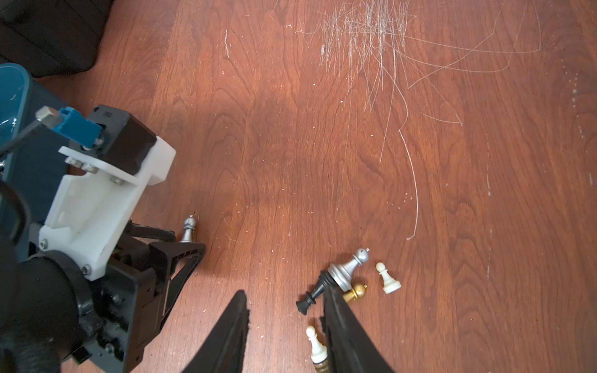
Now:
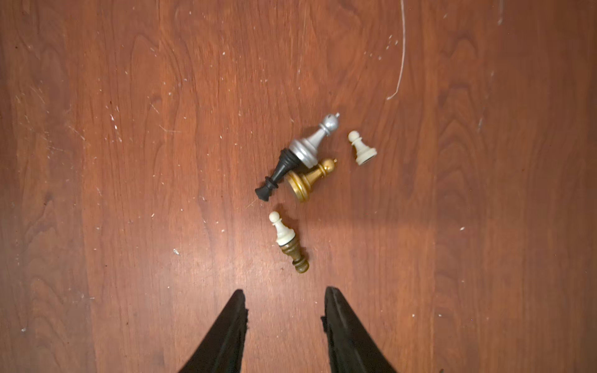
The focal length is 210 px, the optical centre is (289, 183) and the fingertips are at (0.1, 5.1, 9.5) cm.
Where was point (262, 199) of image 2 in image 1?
[301, 311]
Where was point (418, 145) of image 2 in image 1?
[436, 281]
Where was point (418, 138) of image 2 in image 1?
[436, 276]
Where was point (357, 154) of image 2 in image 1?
[384, 284]
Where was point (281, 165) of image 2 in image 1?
[320, 285]
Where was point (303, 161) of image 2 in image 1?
[339, 285]
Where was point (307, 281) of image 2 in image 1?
out of view
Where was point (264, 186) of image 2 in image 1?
[304, 300]
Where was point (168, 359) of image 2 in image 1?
out of view
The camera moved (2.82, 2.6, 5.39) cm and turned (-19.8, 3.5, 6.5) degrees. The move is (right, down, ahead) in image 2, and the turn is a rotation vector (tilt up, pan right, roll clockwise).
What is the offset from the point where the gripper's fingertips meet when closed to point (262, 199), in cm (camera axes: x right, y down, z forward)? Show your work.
In image 1: (301, 311)
Lens distortion: small
Corrected for the turn = (301, 311) rotated by (19.8, -3.5, -6.5) degrees = (296, 225)
Shift in x = 296 − 262 = 34 px
Pixels from centre = 296 − 289 = 7 px
Depth = (focal length × move right − pixels from centre × move ahead) ÷ shift = (210 × 2.82 − 7 × 5.39) ÷ 34 = (592.2 − 37.73) ÷ 34 = 554.47 ÷ 34 = 16.3 cm
Right of the camera = (x − centre x) × depth ÷ focal length = (262 − 289) × 16.3 ÷ 210 = -2.1 cm
Down from the camera = (y − centre y) × depth ÷ focal length = (199 − 183) × 16.3 ÷ 210 = 1.2 cm
Offset = (right, down, depth) − fingertips = (-2.1, 1.2, 16.3) − (0.1, 5.1, 9.5) = (-2.2, -3.9, 6.8) cm
Between the fingers? no
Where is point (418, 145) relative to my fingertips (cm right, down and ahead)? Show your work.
In image 1: (436, 281)
Lens distortion: small, but non-square pixels can throw off triangulation
Depth ≈ 16.4 cm
Right of the camera ≈ 10.2 cm
Down from the camera ≈ -2.8 cm
Offset = (right, down, depth) − fingertips = (10.2, -2.8, 16.4) − (0.1, 5.1, 9.5) = (10.1, -7.9, 6.9) cm
Between the fingers? no
